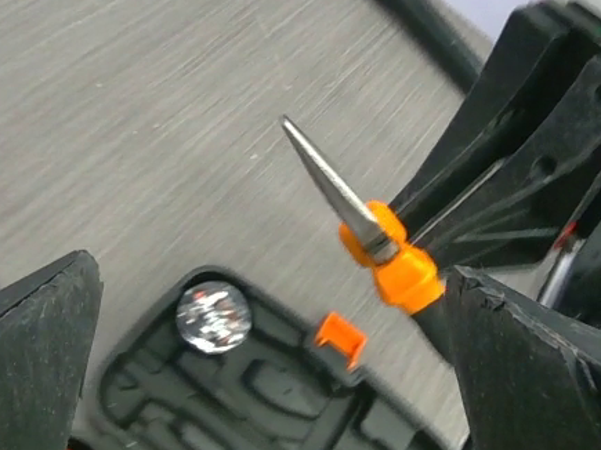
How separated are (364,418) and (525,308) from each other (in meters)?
0.36

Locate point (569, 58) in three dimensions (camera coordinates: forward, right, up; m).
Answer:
(0.228, 0.103, 0.064)

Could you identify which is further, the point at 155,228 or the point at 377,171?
the point at 377,171

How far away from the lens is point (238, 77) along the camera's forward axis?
1.925ft

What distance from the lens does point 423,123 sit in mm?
644

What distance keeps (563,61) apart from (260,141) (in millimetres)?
360

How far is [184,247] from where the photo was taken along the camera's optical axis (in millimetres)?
487

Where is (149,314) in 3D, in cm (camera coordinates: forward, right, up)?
(42.1, -10.7, -6.3)

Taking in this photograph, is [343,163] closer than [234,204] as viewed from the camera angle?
No

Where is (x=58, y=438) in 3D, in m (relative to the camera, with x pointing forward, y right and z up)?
(0.120, -0.049, -0.043)

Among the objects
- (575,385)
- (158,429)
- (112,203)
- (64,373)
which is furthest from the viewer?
(112,203)

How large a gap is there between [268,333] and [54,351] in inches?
13.46

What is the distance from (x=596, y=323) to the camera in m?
0.57

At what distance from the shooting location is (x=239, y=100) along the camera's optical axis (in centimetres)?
57.4

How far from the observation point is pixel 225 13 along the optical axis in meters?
0.62

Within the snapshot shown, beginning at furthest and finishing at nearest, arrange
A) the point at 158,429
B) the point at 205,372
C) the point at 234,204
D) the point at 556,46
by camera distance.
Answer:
the point at 234,204, the point at 205,372, the point at 158,429, the point at 556,46

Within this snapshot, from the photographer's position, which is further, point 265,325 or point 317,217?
point 317,217

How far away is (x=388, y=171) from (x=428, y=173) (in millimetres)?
351

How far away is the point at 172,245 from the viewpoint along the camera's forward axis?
19.11 inches

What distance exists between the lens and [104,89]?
1.737 ft

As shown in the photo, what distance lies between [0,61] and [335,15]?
14.14 inches

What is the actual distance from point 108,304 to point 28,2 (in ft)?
1.01

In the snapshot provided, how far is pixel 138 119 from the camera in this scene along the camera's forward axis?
527 mm
